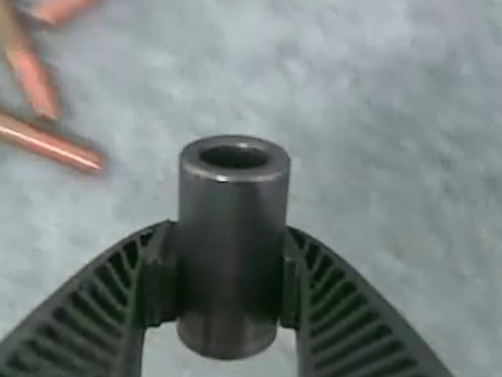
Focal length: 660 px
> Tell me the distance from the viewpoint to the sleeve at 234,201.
Depth: 115 mm.
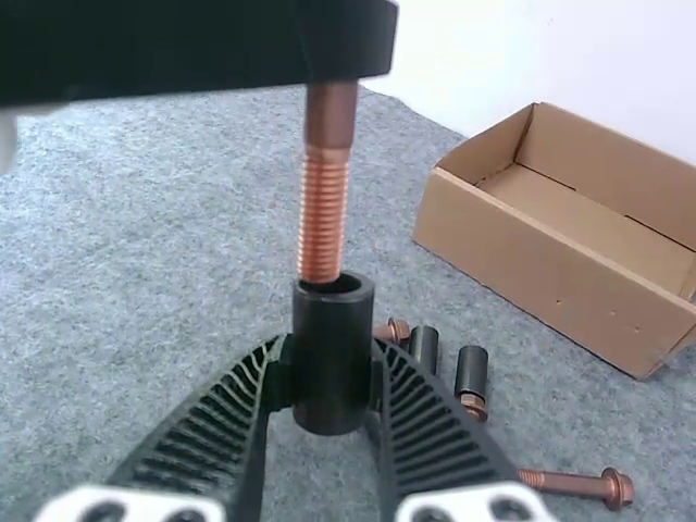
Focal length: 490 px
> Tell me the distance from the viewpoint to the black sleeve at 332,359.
Depth: 120 mm.
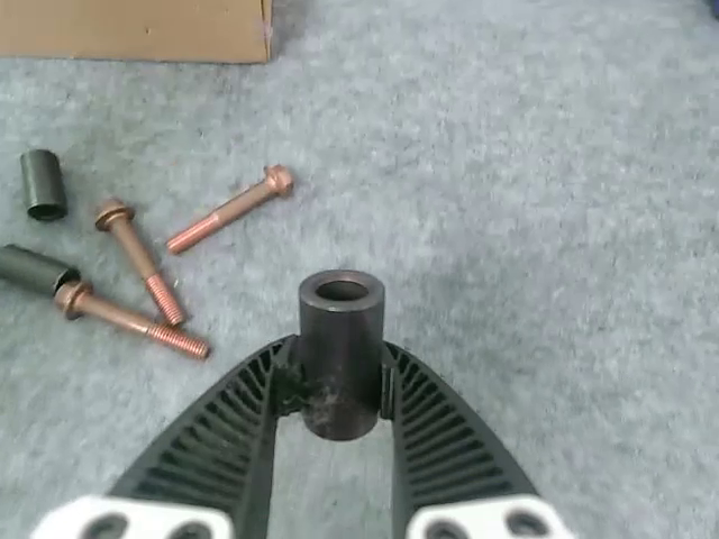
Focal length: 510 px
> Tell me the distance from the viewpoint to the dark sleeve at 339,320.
Depth: 113 mm.
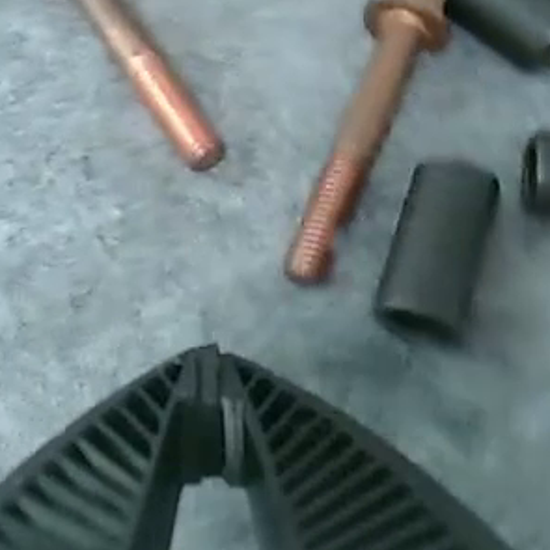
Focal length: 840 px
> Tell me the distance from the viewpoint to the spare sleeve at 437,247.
Depth: 162 mm.
